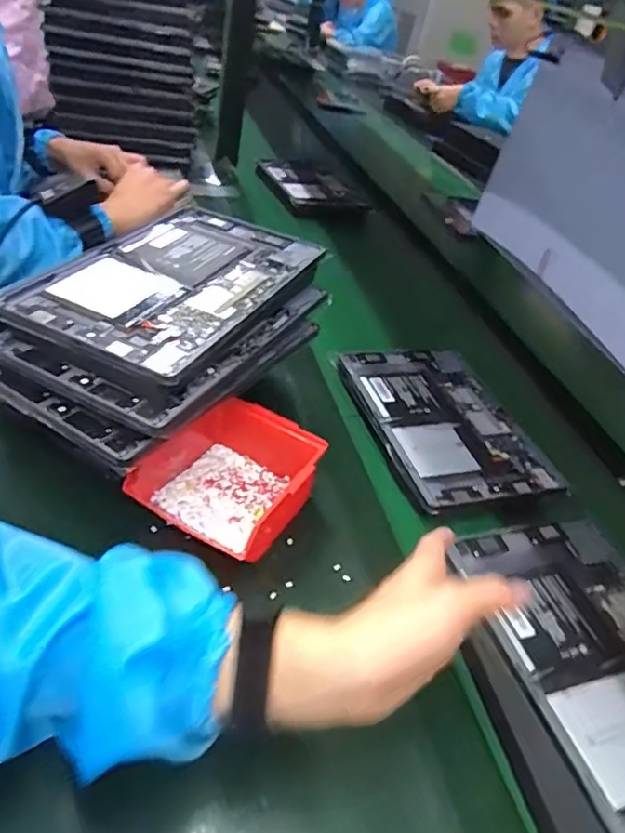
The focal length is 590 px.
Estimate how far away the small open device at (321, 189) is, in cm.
121.1
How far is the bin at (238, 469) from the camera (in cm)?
51.1
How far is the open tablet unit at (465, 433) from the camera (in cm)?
65.8
